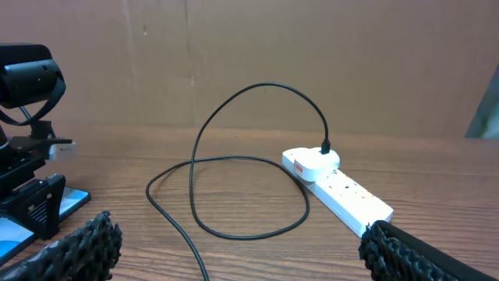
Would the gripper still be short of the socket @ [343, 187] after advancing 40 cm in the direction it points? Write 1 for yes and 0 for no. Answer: 0
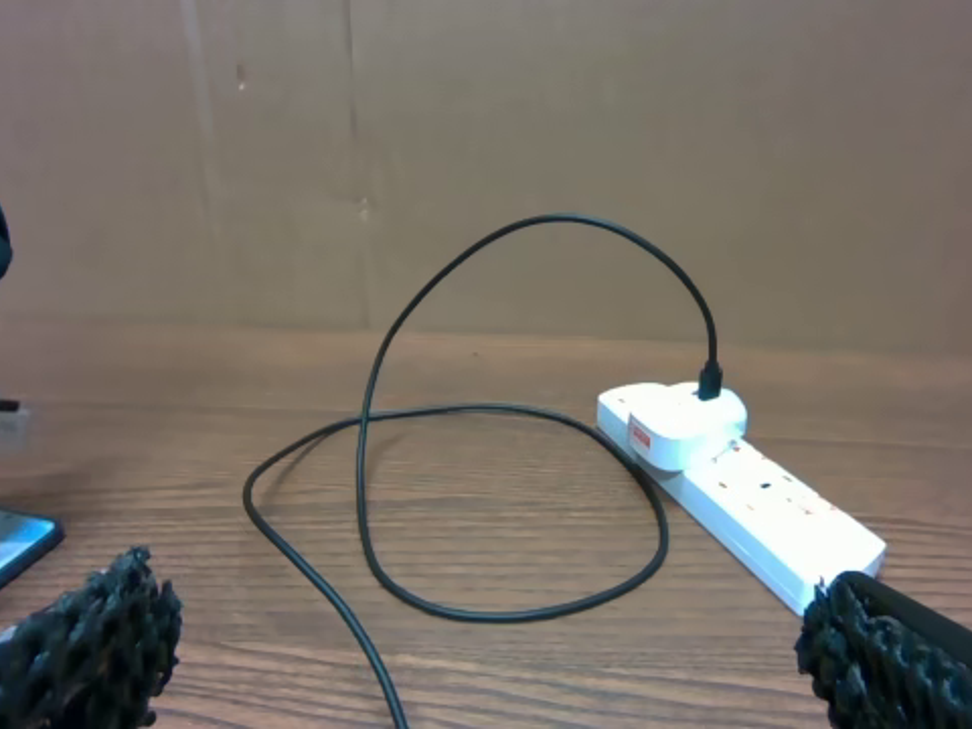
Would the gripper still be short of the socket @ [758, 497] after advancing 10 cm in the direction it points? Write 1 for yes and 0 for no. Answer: 1
